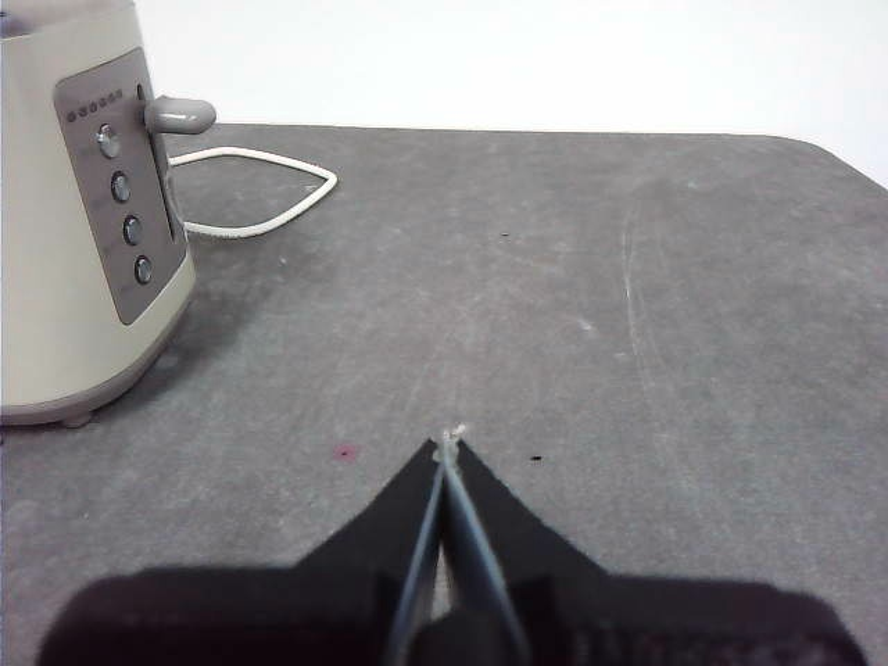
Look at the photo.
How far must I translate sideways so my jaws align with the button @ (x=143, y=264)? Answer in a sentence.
Taken left-right from the claw, the button @ (x=143, y=264) is located 5.8 inches left.
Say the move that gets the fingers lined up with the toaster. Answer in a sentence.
The sideways and vertical offset from the gripper's axis to the toaster is 6.0 inches left and 0.1 inches up.
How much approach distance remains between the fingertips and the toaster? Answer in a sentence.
The approach-axis offset between the TCP and the toaster is 5.8 inches.
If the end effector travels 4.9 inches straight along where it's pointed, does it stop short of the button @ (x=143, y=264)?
yes
